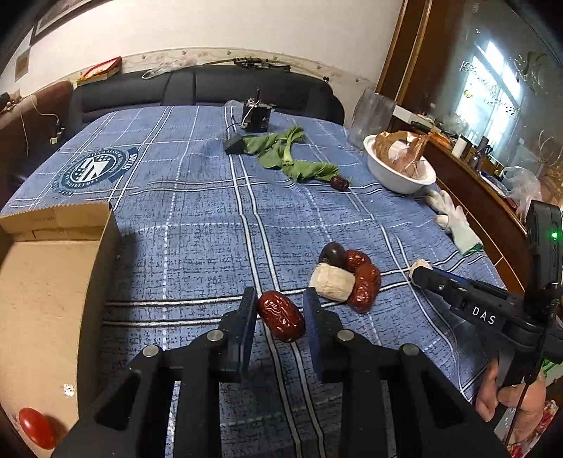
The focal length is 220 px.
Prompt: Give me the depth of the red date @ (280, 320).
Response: 11.6cm

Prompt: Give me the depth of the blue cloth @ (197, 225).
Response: 18.8cm

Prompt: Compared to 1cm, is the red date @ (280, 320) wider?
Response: Yep

